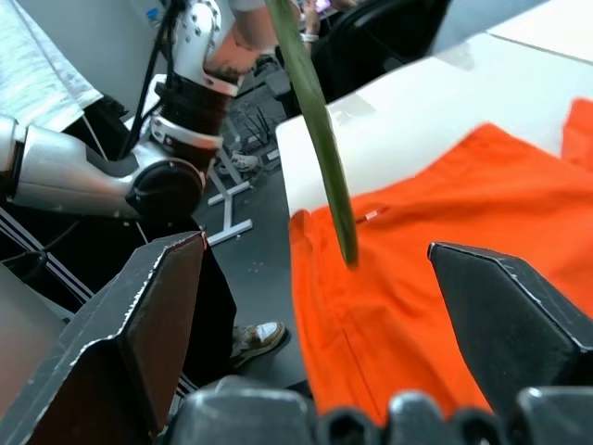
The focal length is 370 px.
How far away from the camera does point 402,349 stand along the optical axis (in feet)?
0.84

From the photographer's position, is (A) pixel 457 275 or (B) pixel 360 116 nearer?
(A) pixel 457 275

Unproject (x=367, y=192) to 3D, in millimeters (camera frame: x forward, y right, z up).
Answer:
(436, 90, 35)

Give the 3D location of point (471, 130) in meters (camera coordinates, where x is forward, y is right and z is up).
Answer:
(0.438, 0.217, 0.110)

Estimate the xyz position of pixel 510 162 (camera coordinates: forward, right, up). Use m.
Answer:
(0.364, 0.220, 0.059)

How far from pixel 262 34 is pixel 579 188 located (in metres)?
0.29

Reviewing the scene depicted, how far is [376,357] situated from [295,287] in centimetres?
10.7

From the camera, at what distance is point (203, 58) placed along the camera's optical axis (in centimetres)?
29.4

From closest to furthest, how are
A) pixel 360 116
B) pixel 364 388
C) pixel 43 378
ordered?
1. pixel 43 378
2. pixel 364 388
3. pixel 360 116

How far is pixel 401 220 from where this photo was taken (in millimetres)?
366

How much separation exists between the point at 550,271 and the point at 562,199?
0.08 metres

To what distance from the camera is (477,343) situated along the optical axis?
80mm

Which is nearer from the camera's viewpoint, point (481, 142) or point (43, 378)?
point (43, 378)

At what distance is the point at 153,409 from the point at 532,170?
0.38m

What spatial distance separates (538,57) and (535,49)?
0.03 meters

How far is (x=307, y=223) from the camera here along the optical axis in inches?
16.29

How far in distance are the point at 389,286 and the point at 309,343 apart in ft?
0.27

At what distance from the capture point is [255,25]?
26.9 cm

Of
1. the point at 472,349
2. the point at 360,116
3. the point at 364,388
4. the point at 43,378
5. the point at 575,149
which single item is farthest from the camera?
the point at 360,116

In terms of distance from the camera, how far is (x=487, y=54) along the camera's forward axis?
1.978 ft

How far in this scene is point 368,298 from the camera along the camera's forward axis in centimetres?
30.7

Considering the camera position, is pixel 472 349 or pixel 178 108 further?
pixel 178 108

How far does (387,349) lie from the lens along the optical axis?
26.3 centimetres
